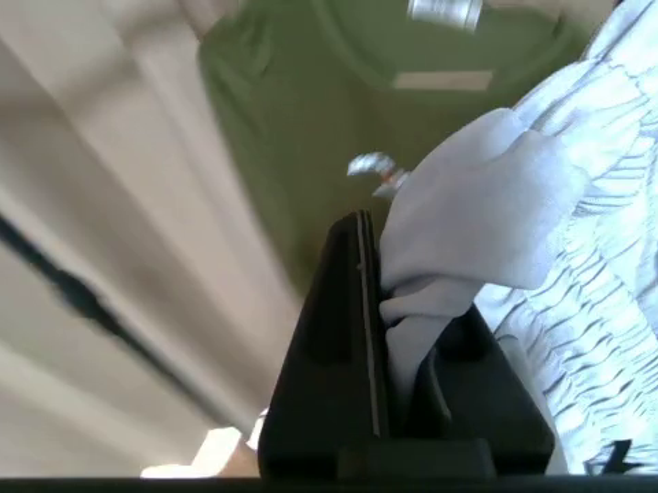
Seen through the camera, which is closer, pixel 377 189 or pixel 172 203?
pixel 377 189

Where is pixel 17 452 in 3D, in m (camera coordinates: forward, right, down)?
(0.929, -0.634, 0.421)

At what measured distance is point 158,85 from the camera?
1.754ft

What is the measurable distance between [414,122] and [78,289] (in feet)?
1.299

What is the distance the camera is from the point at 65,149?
58.9cm

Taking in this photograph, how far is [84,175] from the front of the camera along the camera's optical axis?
61.8 cm

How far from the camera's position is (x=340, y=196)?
611 millimetres

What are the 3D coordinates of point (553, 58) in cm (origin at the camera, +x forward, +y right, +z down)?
(37.1, 19.0, -16.0)

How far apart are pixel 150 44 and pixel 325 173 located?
248 millimetres

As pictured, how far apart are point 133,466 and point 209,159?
95.1 centimetres

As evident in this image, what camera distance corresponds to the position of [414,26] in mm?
405

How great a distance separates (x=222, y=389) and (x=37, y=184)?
594mm

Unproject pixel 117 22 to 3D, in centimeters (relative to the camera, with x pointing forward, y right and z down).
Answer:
(47.9, -22.4, -23.8)

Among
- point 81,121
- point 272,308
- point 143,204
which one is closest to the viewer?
point 81,121

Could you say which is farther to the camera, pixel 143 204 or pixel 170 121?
pixel 143 204

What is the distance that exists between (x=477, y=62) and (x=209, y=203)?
461 mm

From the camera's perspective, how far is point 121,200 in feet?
2.221

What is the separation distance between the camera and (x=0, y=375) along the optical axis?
0.770m

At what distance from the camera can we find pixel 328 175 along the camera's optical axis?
58.7cm

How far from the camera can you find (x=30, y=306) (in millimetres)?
689

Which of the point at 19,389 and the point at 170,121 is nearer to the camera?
the point at 170,121

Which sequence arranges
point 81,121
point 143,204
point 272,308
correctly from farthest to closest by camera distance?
point 272,308 → point 143,204 → point 81,121

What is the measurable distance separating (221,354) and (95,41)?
64.2 cm
